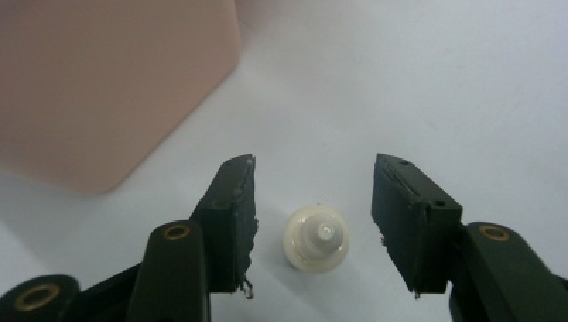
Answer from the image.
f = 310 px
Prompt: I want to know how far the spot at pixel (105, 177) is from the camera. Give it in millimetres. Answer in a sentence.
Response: The range from the camera to the spot at pixel (105, 177) is 180 millimetres.

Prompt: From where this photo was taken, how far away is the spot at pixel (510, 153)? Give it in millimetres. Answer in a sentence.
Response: The estimated depth of the spot at pixel (510, 153) from the camera is 204 millimetres.

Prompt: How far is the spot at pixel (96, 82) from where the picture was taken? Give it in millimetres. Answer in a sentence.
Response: The camera is separated from the spot at pixel (96, 82) by 133 millimetres.

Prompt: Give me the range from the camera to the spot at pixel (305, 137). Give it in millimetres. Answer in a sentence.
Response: From where the picture was taken, the spot at pixel (305, 137) is about 208 millimetres away.

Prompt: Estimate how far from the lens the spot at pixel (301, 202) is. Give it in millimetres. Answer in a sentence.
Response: The spot at pixel (301, 202) appears at a camera distance of 194 millimetres.

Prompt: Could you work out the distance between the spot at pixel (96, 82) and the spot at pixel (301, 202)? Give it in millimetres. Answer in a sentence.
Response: As the crow flies, the spot at pixel (96, 82) to the spot at pixel (301, 202) is 126 millimetres.

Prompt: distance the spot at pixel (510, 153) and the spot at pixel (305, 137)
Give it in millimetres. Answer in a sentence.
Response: The 3D distance between the spot at pixel (510, 153) and the spot at pixel (305, 137) comes to 139 millimetres.

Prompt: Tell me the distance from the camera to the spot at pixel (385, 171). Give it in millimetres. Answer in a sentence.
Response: The image puts the spot at pixel (385, 171) at a depth of 91 millimetres.

